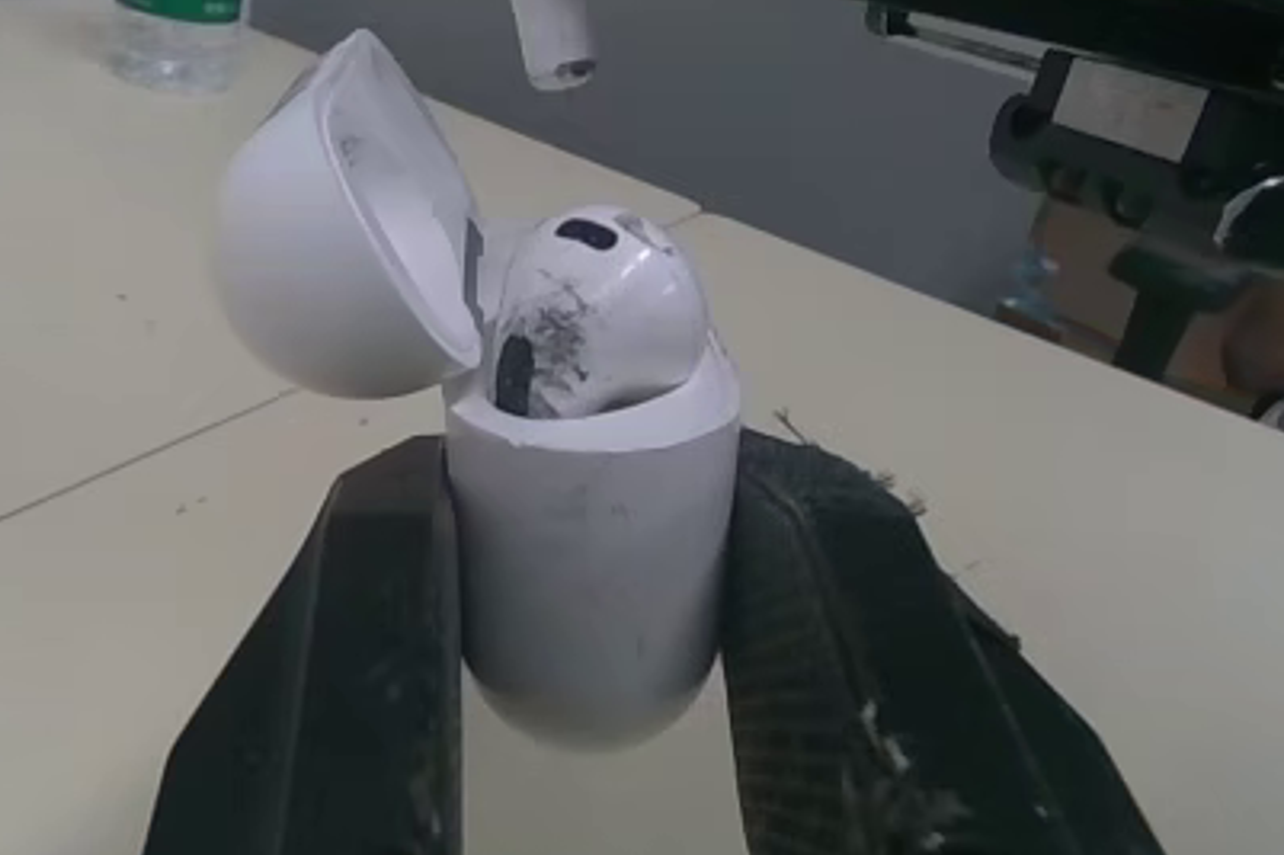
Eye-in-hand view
Do you know how wide the white earbud located at (600, 331) is?

13 mm

In this picture, how far from the camera is the white earbud located at (600, 331)?
[A] 79 mm
[B] 43 mm

A

